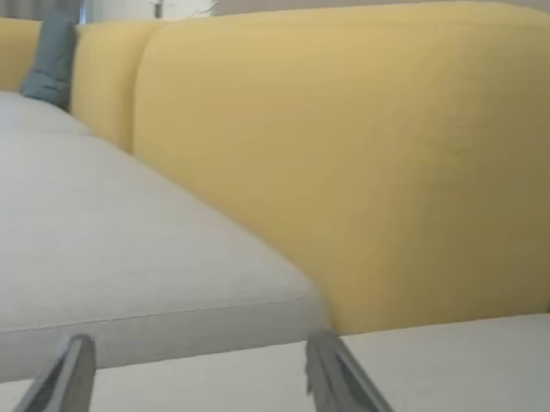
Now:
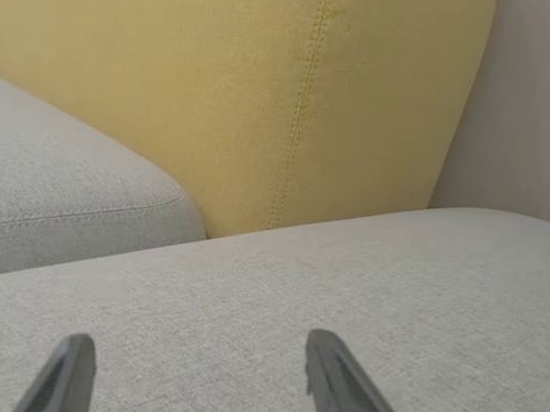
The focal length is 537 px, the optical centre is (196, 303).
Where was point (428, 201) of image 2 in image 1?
[548, 304]
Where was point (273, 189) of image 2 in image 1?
[395, 290]
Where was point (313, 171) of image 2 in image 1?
[433, 277]
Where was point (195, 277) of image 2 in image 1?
hidden
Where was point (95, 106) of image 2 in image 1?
[242, 205]
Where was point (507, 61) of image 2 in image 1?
out of view
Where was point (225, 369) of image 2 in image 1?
out of view
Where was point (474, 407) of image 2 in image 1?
out of view
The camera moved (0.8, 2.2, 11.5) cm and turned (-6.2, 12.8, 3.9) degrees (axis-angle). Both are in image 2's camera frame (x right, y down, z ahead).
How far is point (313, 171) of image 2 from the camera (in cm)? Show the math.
In image 1: (433, 277)
Lens distortion: small
Corrected for the turn = (433, 277) rotated by (6.2, -12.8, -3.9) degrees = (298, 211)
Parallax in y = 211 - 171 = 40 px
Pixels from centre = 211 - 303 = -92 px
Depth = (focal length × move down - pixels from centre × move ahead) / parallax = (537 × 2.2 - (-92) × 11.5) / 40 = (1181.4 - (-1058)) / 40 = 2239.4 / 40 = 56.0 cm
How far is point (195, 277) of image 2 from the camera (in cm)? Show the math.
In image 1: hidden, so can't triangulate
Depth ≈ 29.3 cm
